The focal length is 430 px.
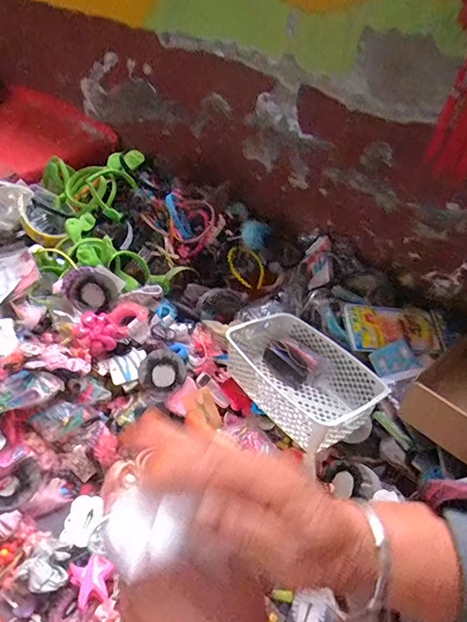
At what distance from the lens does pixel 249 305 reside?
1.11 meters

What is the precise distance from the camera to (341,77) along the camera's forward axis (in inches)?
40.06

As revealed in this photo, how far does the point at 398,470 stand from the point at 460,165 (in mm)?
704

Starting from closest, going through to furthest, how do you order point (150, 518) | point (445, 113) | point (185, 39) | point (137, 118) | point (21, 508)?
point (150, 518) < point (21, 508) < point (445, 113) < point (185, 39) < point (137, 118)

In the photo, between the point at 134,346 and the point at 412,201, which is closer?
the point at 134,346

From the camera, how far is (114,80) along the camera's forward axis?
1.43 m

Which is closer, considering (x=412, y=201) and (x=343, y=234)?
(x=412, y=201)

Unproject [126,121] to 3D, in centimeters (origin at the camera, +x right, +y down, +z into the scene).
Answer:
(-37.9, -67.4, 151.2)

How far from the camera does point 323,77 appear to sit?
40.98 inches

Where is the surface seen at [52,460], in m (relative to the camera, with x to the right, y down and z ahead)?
(-0.336, 0.279, 0.792)

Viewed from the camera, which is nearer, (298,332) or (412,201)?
(298,332)

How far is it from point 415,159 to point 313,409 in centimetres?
67.3

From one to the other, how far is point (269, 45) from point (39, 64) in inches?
39.84

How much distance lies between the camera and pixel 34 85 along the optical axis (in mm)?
1658

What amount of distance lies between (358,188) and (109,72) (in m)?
0.93

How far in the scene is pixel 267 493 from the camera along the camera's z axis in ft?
0.74

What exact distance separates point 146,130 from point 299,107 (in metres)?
0.61

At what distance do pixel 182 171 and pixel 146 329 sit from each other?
765 millimetres

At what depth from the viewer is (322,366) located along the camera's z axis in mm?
916

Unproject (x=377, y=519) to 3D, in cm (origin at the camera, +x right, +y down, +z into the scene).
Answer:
(8.6, 12.4, 25.4)

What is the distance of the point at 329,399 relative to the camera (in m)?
0.88

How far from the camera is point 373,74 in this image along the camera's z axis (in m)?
1.00

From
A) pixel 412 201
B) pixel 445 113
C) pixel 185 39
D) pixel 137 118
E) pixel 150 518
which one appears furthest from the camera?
pixel 137 118
